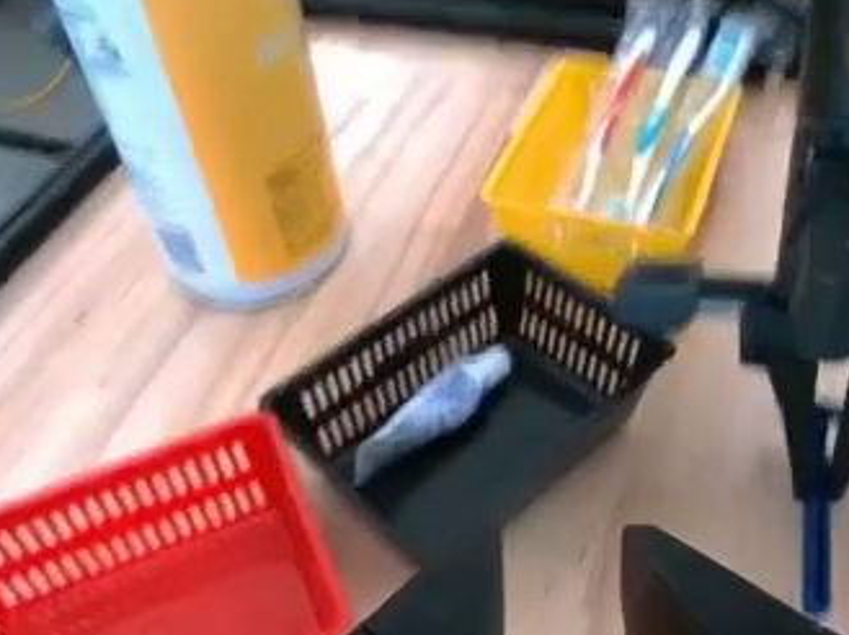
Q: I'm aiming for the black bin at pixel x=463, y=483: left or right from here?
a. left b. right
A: a. left
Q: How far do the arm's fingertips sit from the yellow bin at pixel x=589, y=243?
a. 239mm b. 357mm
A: b. 357mm
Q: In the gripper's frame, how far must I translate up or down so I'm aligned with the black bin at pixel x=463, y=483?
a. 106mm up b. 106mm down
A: b. 106mm down
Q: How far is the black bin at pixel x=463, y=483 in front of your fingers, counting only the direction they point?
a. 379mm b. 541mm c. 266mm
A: c. 266mm
